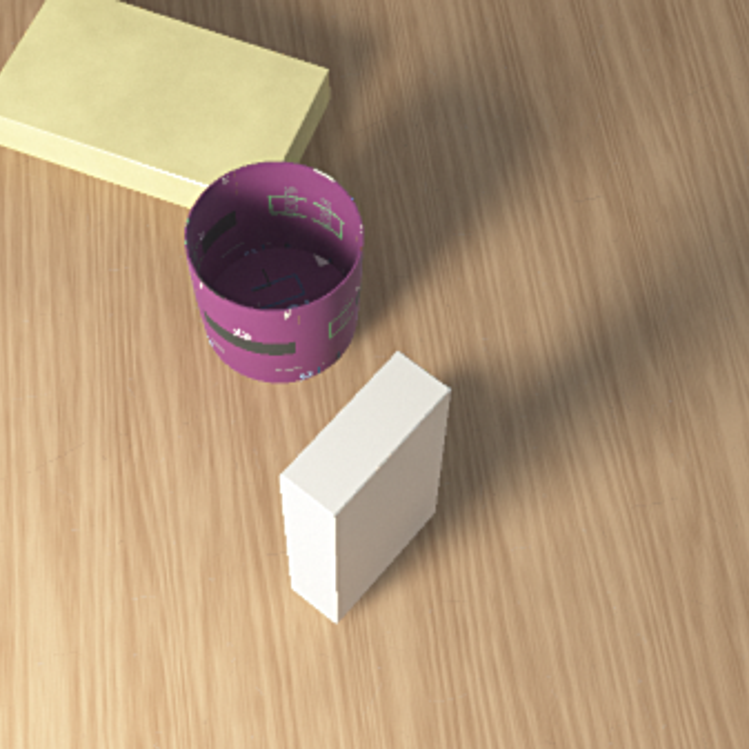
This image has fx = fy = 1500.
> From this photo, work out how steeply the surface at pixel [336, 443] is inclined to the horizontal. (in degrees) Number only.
0
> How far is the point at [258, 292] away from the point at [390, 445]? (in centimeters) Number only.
24.8
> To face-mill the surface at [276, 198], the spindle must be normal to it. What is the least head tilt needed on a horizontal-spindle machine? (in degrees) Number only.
2
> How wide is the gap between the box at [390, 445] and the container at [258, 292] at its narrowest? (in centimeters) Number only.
7.9
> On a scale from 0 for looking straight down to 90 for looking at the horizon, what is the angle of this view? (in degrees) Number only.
27
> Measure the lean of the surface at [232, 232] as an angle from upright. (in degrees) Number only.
3
